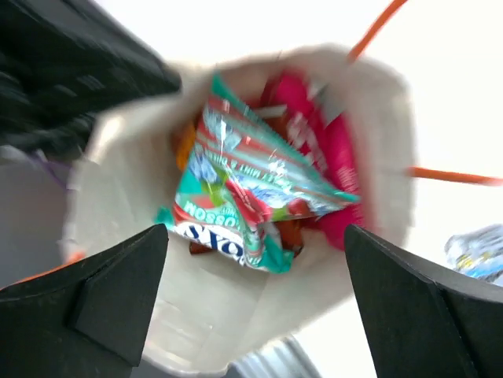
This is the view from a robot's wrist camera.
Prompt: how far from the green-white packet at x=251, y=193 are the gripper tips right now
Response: 0.098 m

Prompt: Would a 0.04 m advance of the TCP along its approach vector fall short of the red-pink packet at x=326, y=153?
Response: yes

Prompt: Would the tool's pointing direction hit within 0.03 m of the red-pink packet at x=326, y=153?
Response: no

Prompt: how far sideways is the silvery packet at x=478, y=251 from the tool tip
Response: right 0.309 m

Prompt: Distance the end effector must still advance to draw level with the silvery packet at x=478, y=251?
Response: 0.130 m

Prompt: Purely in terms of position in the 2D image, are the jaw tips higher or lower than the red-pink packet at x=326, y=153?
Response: lower

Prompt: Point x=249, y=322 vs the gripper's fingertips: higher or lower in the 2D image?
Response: lower

